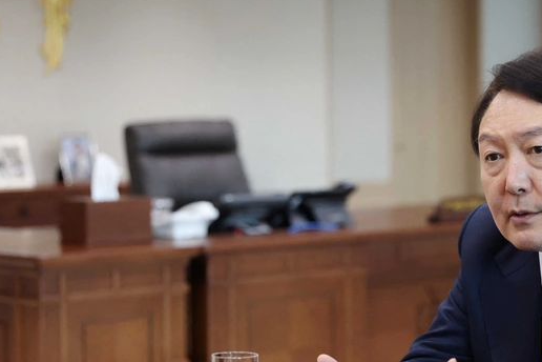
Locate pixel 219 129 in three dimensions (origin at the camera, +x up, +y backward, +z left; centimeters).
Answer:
(25, -549, 26)

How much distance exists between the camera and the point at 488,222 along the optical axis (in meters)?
1.92

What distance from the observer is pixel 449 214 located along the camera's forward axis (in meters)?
5.04

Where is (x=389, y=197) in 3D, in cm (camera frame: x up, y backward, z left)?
(-13, -889, -95)

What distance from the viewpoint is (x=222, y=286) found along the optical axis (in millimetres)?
4139

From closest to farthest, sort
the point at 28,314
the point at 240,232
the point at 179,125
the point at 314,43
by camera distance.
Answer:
1. the point at 28,314
2. the point at 240,232
3. the point at 179,125
4. the point at 314,43

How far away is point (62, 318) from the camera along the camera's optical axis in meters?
3.74

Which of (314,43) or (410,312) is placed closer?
(410,312)

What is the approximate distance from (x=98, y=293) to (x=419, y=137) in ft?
18.6

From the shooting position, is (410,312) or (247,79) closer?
(410,312)

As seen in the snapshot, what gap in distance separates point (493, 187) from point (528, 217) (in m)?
0.07

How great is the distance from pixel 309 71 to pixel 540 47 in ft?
21.7

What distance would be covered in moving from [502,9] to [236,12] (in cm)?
237

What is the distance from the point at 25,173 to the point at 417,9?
3.71m

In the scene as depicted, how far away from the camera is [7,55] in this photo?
7039 millimetres

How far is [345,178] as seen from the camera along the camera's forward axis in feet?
28.2

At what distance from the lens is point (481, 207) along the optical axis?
1.99m

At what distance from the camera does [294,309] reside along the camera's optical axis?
437 cm

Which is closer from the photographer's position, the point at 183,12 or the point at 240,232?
the point at 240,232

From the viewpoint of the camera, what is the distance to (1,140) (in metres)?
6.89

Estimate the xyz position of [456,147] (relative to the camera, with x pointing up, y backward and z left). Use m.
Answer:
(0.28, -9.34, -1.56)

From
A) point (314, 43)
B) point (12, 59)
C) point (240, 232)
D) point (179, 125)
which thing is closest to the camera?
point (240, 232)

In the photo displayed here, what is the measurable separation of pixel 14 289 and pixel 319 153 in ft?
16.0
